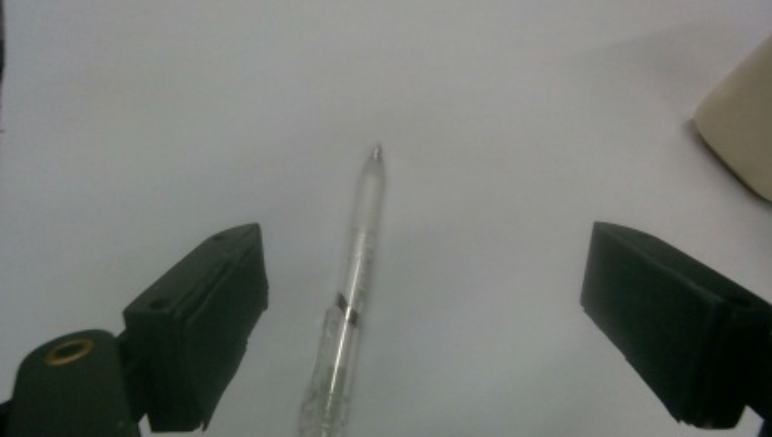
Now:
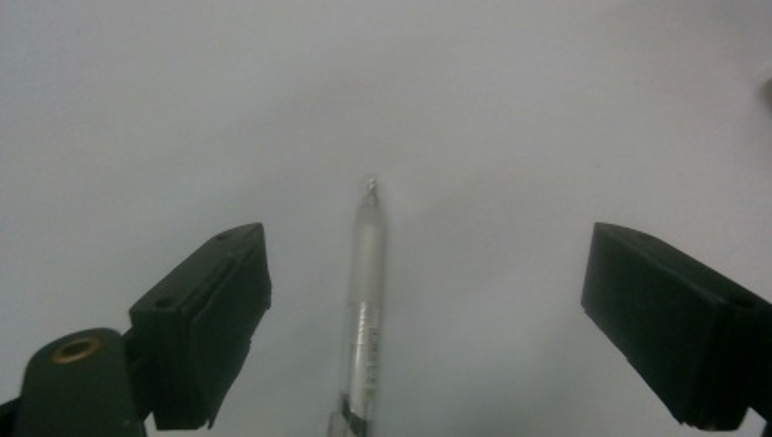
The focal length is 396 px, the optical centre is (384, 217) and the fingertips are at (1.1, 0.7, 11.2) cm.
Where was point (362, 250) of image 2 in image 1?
[362, 201]
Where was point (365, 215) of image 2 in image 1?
[368, 170]
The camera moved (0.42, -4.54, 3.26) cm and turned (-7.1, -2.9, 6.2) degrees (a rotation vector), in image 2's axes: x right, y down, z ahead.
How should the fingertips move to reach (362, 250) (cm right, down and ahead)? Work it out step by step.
Match in image 1: (362, 201)
Lens distortion: small
Without the rotation = (362, 201) rotated by (7.1, 2.9, -6.2) degrees = (378, 153)
Disparity in y = 153 - 250 = -97 px
Pixels from centre = 153 - 217 = -64 px
Depth = (focal length * move down - pixels from centre * move ahead) / disparity = (396 * (-4.54) - (-64) * 3.26) / (-97) = (-1797.84 - (-208.64)) / (-97) = -1589.2 / (-97) = 16.4 cm
Right of the camera = (x - centre x) * depth / focal length = (362 - 384) * 16.4 / 396 = -0.9 cm
Down from the camera = (y - centre y) * depth / focal length = (250 - 217) * 16.4 / 396 = 1.4 cm
From the fingertips = (right, down, depth) - fingertips = (-0.9, 1.4, 16.4) - (1.1, 0.7, 11.2) = (-2.0, 0.7, 5.2) cm
Between the fingers? no
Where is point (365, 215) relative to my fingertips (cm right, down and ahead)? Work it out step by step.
Match in image 1: (368, 170)
Lens distortion: small
Without the rotation = (368, 170) rotated by (7.1, 2.9, -6.2) degrees = (380, 120)
Disparity in y = 120 - 215 = -95 px
Pixels from centre = 120 - 217 = -97 px
Depth = (focal length * move down - pixels from centre * move ahead) / disparity = (396 * (-4.54) - (-97) * 3.26) / (-95) = (-1797.84 - (-316.22)) / (-95) = -1481.62 / (-95) = 15.6 cm
Right of the camera = (x - centre x) * depth / focal length = (365 - 384) * 15.6 / 396 = -0.7 cm
Down from the camera = (y - centre y) * depth / focal length = (215 - 217) * 15.6 / 396 = -0.1 cm
From the fingertips = (right, down, depth) - fingertips = (-0.7, -0.1, 15.6) - (1.1, 0.7, 11.2) = (-1.8, -0.8, 4.4) cm
Between the fingers? no
